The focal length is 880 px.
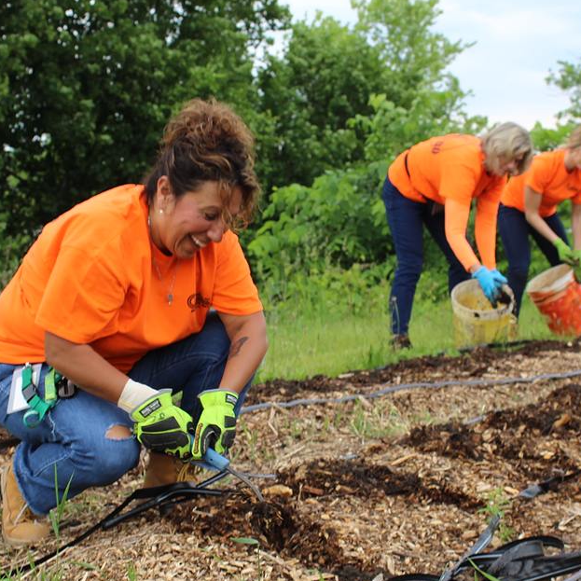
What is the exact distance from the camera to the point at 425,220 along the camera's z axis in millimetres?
5820

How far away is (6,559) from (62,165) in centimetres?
1568

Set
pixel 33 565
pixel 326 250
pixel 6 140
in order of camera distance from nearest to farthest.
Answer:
pixel 33 565, pixel 326 250, pixel 6 140

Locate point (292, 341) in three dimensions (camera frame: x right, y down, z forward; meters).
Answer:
(0.01, 0.35, 6.04)

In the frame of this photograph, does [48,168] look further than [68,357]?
Yes

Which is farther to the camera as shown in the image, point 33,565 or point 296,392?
point 296,392

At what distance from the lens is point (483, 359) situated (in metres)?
5.30

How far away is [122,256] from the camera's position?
245cm

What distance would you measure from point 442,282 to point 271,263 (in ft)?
6.72

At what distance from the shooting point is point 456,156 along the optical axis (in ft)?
16.9

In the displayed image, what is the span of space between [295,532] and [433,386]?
207 cm

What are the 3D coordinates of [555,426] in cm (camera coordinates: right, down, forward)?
(114, 58, 376)

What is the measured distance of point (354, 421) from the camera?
3.93 metres

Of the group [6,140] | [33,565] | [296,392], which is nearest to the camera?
[33,565]

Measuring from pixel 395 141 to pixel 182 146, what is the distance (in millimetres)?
8733

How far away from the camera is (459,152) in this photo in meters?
5.17

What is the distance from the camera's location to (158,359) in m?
2.94

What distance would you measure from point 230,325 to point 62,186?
15398mm

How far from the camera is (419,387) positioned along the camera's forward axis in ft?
14.7

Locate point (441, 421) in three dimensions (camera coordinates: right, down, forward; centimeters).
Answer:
(71, 61, 410)

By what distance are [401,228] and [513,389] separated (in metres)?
1.47

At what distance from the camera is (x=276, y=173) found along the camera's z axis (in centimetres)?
2203

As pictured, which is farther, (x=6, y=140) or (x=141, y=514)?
(x=6, y=140)
